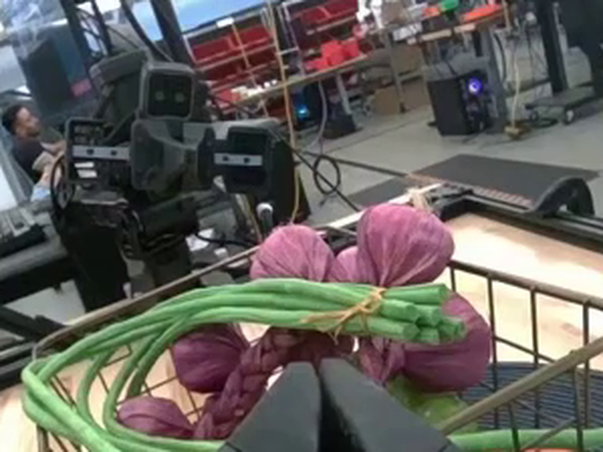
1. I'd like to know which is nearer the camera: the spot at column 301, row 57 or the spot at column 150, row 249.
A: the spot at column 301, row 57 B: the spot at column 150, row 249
B
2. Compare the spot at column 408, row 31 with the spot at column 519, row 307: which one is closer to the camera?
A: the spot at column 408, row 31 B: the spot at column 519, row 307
B
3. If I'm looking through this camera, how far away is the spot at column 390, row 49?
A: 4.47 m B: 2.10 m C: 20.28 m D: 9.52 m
A
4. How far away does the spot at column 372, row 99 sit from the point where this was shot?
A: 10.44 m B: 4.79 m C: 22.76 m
B
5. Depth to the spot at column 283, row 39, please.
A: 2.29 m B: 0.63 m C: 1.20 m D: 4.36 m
D
